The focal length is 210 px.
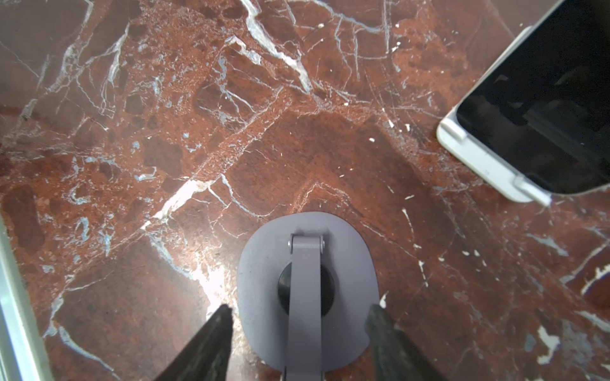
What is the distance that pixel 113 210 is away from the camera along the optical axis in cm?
14.8

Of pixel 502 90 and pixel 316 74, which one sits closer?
pixel 502 90

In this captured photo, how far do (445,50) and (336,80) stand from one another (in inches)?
3.27

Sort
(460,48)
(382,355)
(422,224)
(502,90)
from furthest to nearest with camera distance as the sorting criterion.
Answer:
(460,48) → (422,224) → (502,90) → (382,355)

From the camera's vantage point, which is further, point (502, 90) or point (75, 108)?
point (75, 108)

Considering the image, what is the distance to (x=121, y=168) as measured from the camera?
0.508ft

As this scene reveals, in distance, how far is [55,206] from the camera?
0.152 meters

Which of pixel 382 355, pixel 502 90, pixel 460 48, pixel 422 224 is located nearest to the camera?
pixel 382 355

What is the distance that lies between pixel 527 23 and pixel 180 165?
0.885 feet

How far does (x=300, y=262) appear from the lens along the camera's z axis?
0.114 meters

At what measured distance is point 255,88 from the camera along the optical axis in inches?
6.36

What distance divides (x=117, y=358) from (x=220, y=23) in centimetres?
23.3

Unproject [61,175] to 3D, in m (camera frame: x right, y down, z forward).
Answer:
(-0.172, -0.012, 0.157)

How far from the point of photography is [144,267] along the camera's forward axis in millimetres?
138

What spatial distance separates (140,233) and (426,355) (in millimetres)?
186

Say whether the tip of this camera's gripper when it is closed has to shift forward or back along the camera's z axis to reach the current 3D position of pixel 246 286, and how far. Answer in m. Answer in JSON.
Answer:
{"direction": "forward", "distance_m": 0.034}

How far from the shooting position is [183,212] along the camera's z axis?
0.473 feet

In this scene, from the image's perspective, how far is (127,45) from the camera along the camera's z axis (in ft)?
0.590

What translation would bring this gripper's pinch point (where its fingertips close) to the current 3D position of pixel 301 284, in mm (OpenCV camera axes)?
(3, -7, 14)

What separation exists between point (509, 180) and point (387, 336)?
11.7cm

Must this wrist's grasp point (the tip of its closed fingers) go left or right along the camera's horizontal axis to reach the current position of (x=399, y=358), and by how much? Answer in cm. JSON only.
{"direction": "right", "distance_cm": 3.2}

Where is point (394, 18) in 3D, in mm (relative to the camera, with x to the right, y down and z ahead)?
(75, -126, 167)

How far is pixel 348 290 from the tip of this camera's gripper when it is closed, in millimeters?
42

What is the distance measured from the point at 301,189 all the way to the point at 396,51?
12.2 centimetres

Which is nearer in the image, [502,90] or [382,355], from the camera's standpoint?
[382,355]

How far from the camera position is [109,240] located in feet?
0.471

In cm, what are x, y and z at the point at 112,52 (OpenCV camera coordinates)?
(-15.4, -11.0, 17.9)
